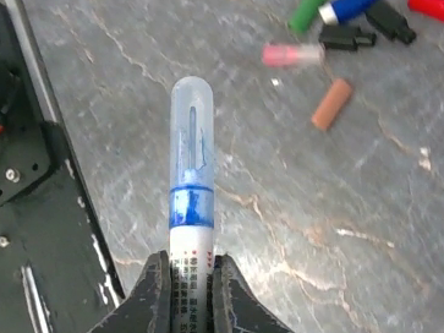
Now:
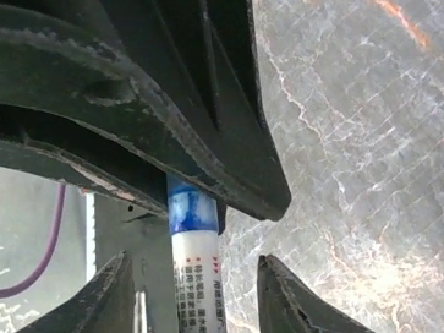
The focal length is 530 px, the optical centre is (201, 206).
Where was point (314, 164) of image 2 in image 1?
[164, 109]
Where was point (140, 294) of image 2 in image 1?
[26, 270]
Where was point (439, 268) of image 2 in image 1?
[281, 159]
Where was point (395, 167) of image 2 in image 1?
[230, 92]
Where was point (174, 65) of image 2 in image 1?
moved
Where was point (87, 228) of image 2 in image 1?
out of view
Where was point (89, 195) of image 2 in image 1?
out of view
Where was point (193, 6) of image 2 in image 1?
moved
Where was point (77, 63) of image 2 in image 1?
moved
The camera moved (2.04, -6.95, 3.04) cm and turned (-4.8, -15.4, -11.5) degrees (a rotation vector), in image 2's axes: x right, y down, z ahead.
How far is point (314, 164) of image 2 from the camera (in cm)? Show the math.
In image 1: (164, 109)
Lens distortion: small
With the camera's turn undone = (164, 109) rotated by (4.8, 15.4, 11.5) degrees = (334, 69)
Parallax in y = 69 - 164 = -95 px
Pixels from centre = 69 - 206 = -137 px
Depth = (focal length * move down - pixels from centre * move ahead) / parallax = (530 * (-6.95) - (-137) * 3.04) / (-95) = (-3683.5 - (-416.48)) / (-95) = -3267.02 / (-95) = 34.4 cm
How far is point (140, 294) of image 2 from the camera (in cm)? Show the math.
In image 1: (26, 270)
Lens distortion: small
With the camera's turn undone = (26, 270) rotated by (4.8, 15.4, 11.5) degrees = (170, 203)
Parallax in y = 203 - 294 = -91 px
Pixels from centre = 203 - 206 = -3 px
Depth = (focal length * move down - pixels from centre * move ahead) / parallax = (530 * (-6.95) - (-3) * 3.04) / (-91) = (-3683.5 - (-9.12)) / (-91) = -3674.38 / (-91) = 40.4 cm
